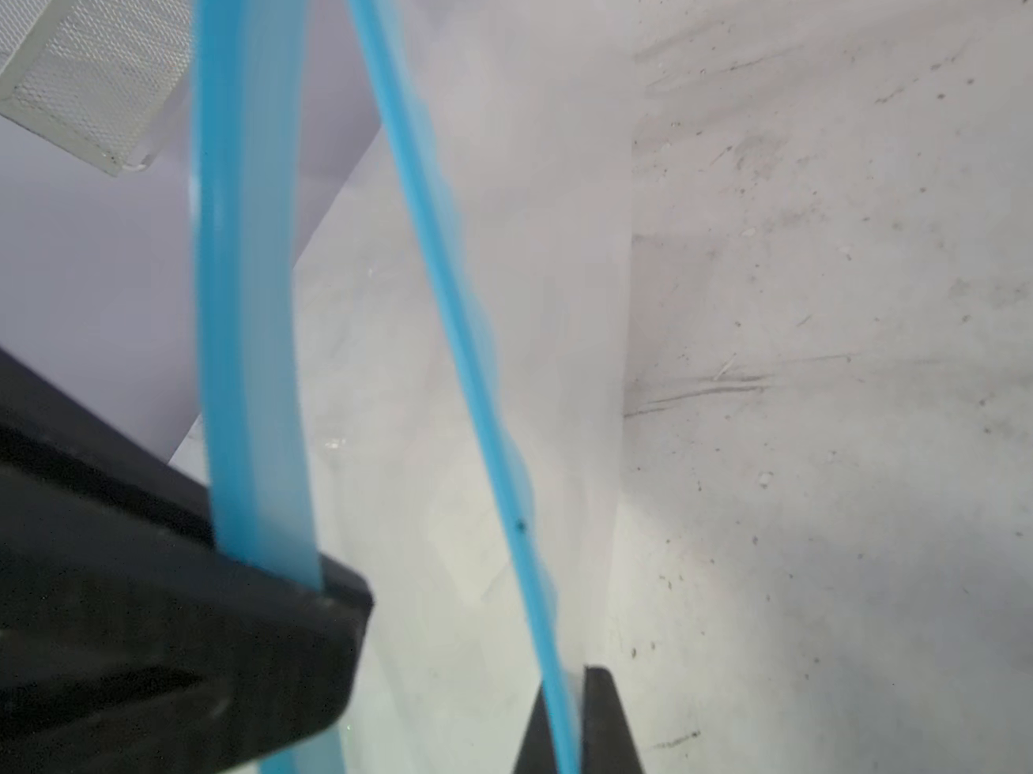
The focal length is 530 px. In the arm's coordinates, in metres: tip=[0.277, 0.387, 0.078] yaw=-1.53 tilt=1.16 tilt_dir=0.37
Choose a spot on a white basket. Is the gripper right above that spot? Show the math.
White basket: at (62, 38)
Spot straight below the gripper: (706, 716)
Error right in the image ≈ -0.233 m
Error up in the image ≈ 0.295 m
Image right, in the arm's axes = (cos(yaw), sin(yaw)) = (cos(-1.53), sin(-1.53)) = (0.041, -0.999)
Image up, in the arm's axes = (-sin(yaw), cos(yaw)) = (0.999, 0.041)
Move = error right · image right + error up · image up = -0.233 · (0.041, -0.999) + 0.295 · (0.999, 0.041) = (0.285, 0.245) m
Goal = tip + move = (0.277, 0.387) + (0.285, 0.245) = (0.562, 0.632) m
Length of the move = √(0.285² + 0.245²) = 0.376 m
Lined up (within 0.02 m)? 0.376 ≥ 0.02, so no
